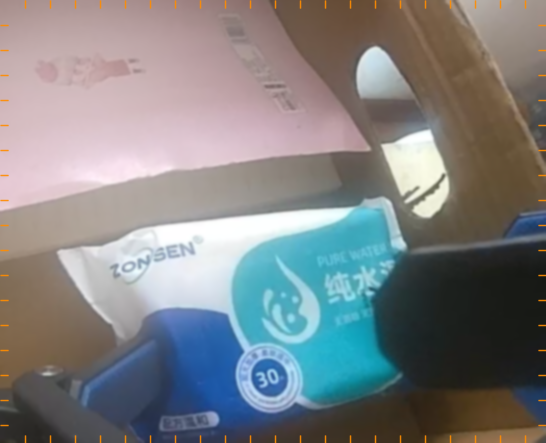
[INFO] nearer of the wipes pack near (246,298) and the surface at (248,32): wipes pack near (246,298)
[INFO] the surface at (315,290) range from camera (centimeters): 14.7
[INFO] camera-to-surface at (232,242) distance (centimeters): 14.4
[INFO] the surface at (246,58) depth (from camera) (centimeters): 23.6
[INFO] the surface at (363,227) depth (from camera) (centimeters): 16.0
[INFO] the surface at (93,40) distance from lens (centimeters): 21.5
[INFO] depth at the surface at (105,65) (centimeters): 20.7
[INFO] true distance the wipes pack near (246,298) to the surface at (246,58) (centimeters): 13.5
